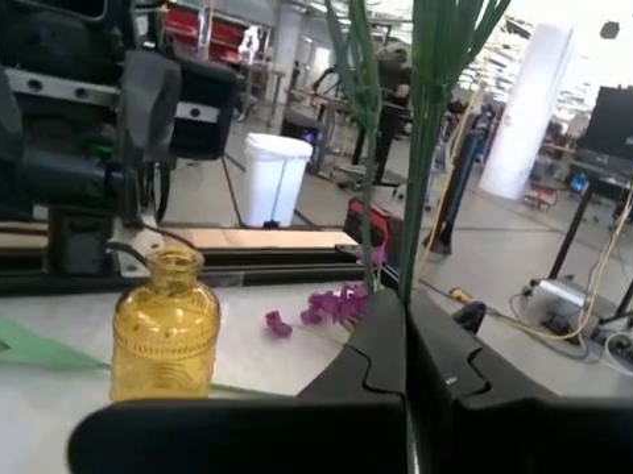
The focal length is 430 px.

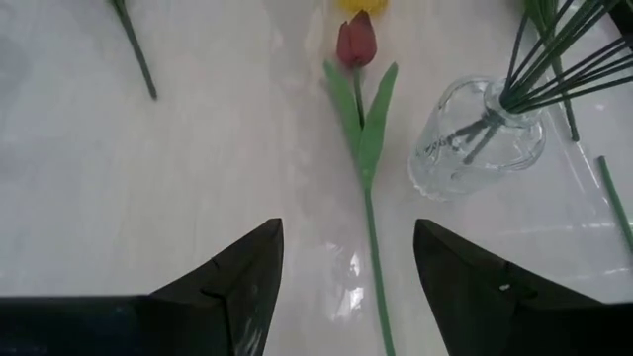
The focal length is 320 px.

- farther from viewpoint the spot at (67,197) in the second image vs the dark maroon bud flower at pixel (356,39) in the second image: The dark maroon bud flower at pixel (356,39) in the second image
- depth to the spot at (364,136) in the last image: 0.26 m
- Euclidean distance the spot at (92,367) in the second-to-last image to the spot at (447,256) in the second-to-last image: 3.30 m
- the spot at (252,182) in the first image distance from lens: 2.96 m
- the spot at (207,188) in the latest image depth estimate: 0.24 m
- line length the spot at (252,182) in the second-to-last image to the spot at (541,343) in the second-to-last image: 2.09 m
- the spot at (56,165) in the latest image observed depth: 0.22 m
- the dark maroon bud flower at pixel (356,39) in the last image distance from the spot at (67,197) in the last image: 0.25 m
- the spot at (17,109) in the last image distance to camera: 0.24 m
